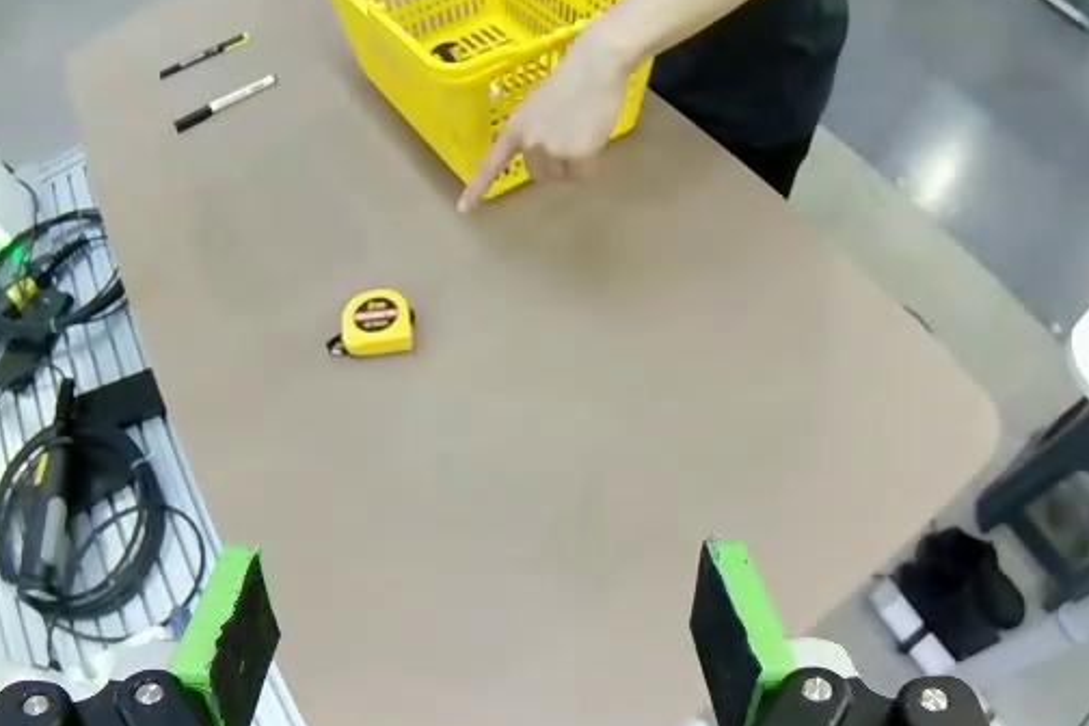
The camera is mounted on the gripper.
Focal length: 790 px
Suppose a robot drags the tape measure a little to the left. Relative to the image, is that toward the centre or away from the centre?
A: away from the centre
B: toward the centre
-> A
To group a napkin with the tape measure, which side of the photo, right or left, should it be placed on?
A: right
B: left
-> B
